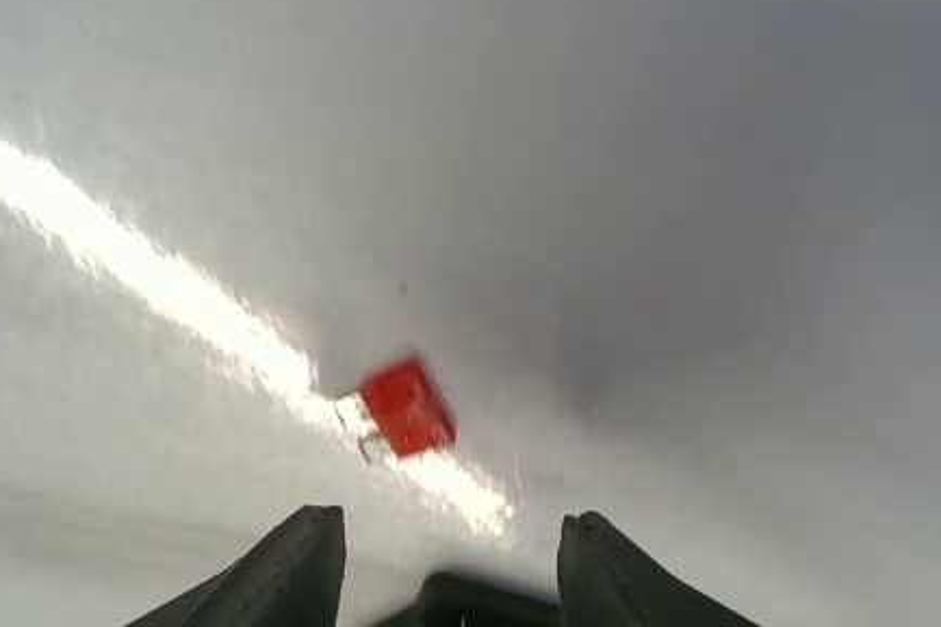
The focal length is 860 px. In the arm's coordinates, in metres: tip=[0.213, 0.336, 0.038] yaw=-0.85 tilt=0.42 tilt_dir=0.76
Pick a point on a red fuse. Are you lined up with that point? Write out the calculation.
Red fuse: at (395, 417)
Going straight down, the gripper lands at: (440, 455)
Gap right in the picture ≈ -0.007 m
Gap up in the picture ≈ 0.010 m
Picture right, in the arm's axes = (cos(yaw), sin(yaw)) = (cos(-0.85), sin(-0.85)) = (0.660, -0.751)
Picture up, in the arm's axes = (-sin(yaw), cos(yaw)) = (0.751, 0.660)
Move = gap right × picture right + gap up × picture up = -0.007 × (0.660, -0.751) + 0.010 × (0.751, 0.660) = (0.003, 0.012) m
Target = tip + move = (0.213, 0.336) + (0.003, 0.012) = (0.216, 0.348) m
Distance to move = √(0.003² + 0.012²) = 0.012 m
Lined up (within 0.02 m)? 0.012 < 0.02, so yes
